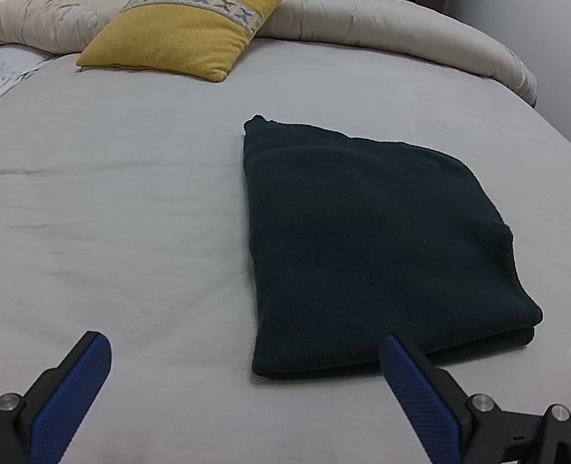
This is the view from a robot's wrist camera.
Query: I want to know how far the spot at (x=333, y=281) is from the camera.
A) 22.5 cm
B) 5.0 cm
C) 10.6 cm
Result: A)
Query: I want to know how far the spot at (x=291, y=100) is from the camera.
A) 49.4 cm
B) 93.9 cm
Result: A)
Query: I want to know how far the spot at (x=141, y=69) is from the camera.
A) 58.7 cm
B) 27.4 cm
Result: A)
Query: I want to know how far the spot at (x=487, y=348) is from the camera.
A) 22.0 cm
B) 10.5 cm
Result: A)
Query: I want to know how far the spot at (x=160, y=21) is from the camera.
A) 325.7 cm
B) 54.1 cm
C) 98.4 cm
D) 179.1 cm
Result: B)
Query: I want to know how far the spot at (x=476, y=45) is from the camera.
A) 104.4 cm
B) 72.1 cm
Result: B)
